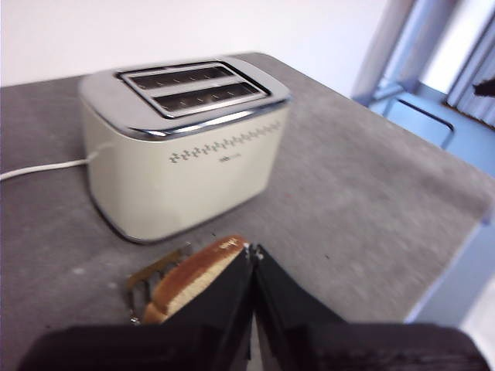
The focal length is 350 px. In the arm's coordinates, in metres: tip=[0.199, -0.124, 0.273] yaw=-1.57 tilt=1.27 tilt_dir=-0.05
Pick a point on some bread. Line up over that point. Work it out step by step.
Bread: at (193, 277)
Spot straight below the gripper: below the image
Offset right in the image ≈ -0.026 m
Offset up in the image ≈ 0.086 m
Image right, in the arm's axes = (cos(yaw), sin(yaw)) = (cos(-1.57), sin(-1.57)) = (0.001, -1.000)
Image up, in the arm's axes = (-sin(yaw), cos(yaw)) = (1.000, 0.001)
Move = offset right * image right + offset up * image up = -0.026 * (0.001, -1.000) + 0.086 * (1.000, 0.001) = (0.086, 0.026) m
Target = tip + move = (0.199, -0.124) + (0.086, 0.026) = (0.285, -0.098) m
Length of the move = sqrt(0.086^2 + 0.026^2) = 0.090 m
Lined up before moving (within 0.02 m)? 0.090 >= 0.02, so no
